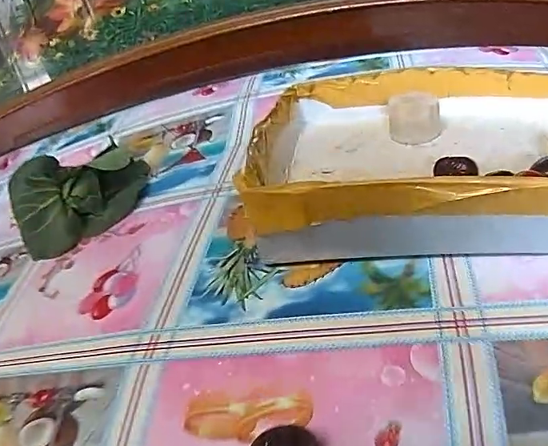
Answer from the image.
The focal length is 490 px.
The distance from the camera to pixel (13, 83) is 131.9 cm.
Pixel (39, 247) sits deeper in the scene than pixel (396, 415), by 17.8 cm.
Between pixel (96, 177) and pixel (447, 421), the nearer to the camera turns out to be pixel (447, 421).
Pixel (479, 291) has a depth from the camera of 21.1 cm.
Pixel (96, 177) and pixel (13, 83) sit about 122.5 cm from each other.
